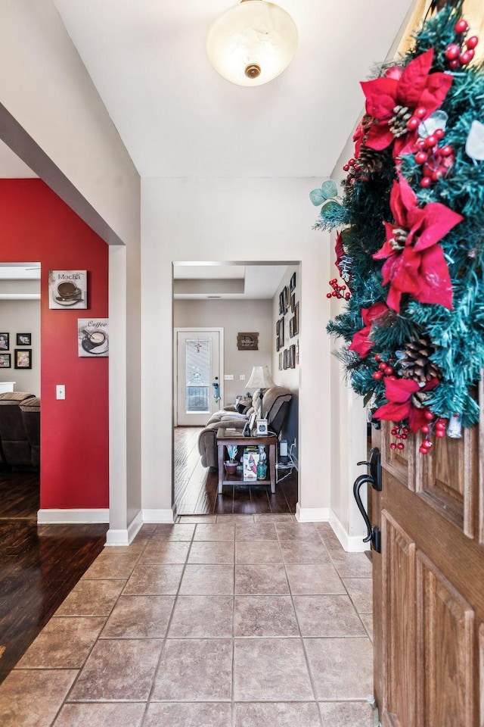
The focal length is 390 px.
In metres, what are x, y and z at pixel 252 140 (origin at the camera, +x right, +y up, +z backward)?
(0.07, 1.54, -2.70)

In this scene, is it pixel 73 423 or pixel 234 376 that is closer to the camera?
pixel 73 423

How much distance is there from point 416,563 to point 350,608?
4.53ft

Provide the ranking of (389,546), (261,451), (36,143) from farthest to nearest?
(261,451), (36,143), (389,546)

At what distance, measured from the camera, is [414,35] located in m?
0.69

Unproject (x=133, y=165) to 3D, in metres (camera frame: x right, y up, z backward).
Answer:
(-0.84, 1.53, -3.02)

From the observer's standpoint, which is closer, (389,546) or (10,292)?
(389,546)

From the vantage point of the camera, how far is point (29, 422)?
4.30 m

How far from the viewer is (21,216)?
329cm

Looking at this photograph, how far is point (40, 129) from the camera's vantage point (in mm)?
1595

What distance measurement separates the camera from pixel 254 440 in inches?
155

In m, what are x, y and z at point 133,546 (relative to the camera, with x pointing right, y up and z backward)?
(-0.78, -1.31, -2.79)

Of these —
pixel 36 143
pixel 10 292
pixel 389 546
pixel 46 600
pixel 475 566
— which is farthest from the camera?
pixel 10 292

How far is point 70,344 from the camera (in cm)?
332

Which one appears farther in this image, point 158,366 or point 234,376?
point 234,376

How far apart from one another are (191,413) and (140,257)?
5.29m

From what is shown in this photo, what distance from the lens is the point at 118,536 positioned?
9.21 feet

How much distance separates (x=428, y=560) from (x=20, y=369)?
8.48 meters

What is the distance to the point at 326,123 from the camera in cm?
253

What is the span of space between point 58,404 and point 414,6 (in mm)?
3403

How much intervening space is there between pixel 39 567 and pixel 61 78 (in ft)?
9.15

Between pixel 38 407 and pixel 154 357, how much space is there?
192 cm

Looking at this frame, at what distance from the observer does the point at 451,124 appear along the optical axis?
2.09 feet
